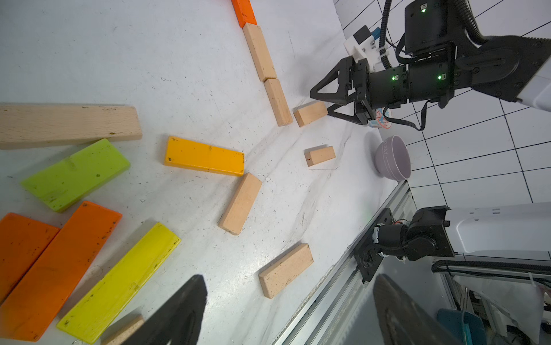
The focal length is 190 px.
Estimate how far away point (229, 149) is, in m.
0.269
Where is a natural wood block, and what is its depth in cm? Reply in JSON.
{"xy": [276, 277], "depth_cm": 25.9}
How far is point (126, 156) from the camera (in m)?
0.194
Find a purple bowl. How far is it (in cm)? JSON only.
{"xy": [393, 163], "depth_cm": 48.0}
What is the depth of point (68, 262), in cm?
14.8
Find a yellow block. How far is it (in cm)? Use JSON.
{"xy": [90, 316], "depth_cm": 15.0}
